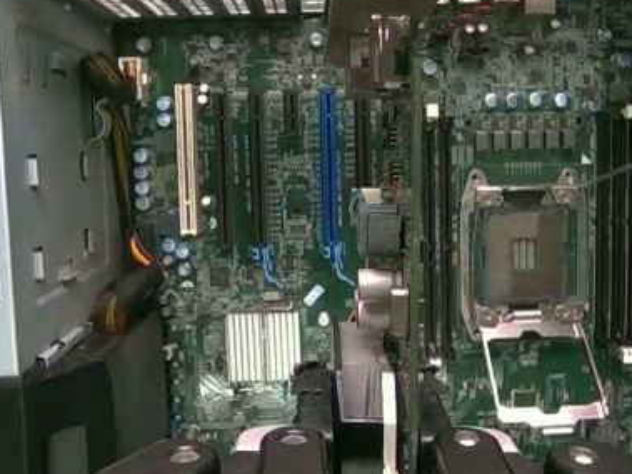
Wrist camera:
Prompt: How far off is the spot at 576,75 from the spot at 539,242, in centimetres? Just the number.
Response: 10.1

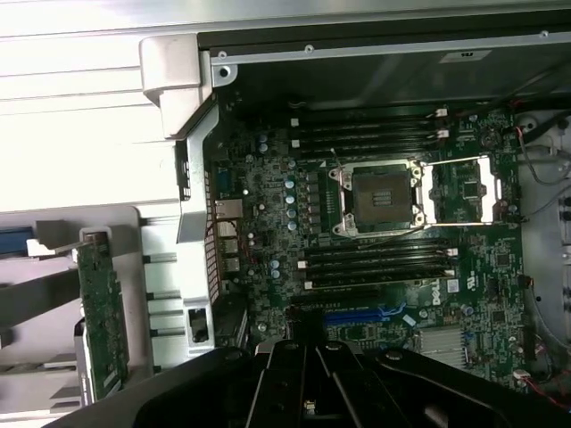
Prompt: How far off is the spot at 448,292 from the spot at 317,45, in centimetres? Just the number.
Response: 27.7

